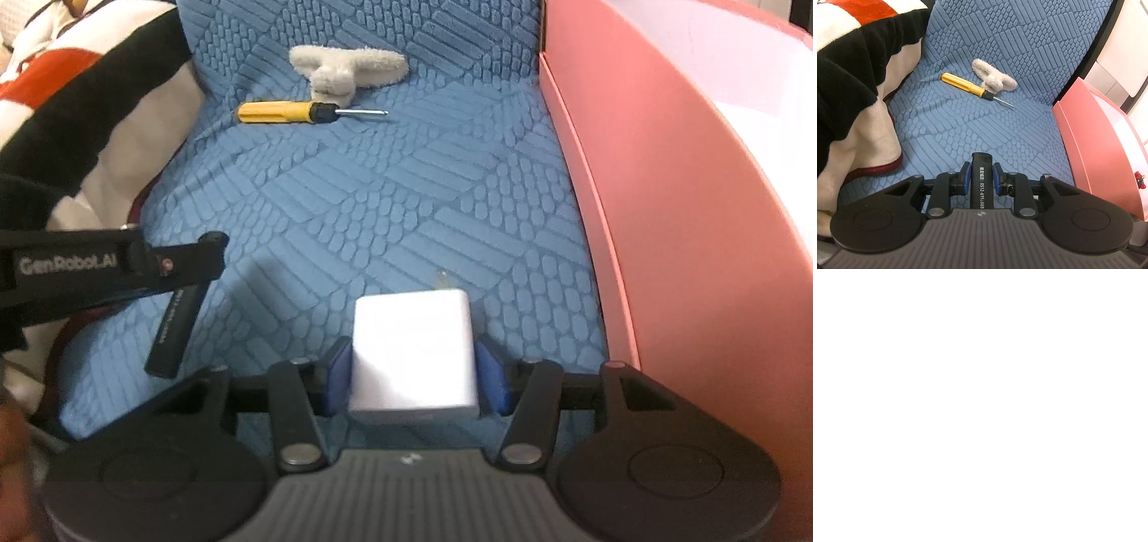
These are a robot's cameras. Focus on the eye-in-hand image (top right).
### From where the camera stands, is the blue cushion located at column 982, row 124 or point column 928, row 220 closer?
Point column 928, row 220.

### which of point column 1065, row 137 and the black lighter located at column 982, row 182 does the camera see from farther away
Point column 1065, row 137 lies farther out.

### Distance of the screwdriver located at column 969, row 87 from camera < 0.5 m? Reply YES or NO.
YES.

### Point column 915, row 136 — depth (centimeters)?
21.5 cm or so.

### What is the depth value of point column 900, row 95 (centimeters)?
It's about 25.2 cm away.

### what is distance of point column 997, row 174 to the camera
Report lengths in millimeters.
The camera is 115 mm from point column 997, row 174.

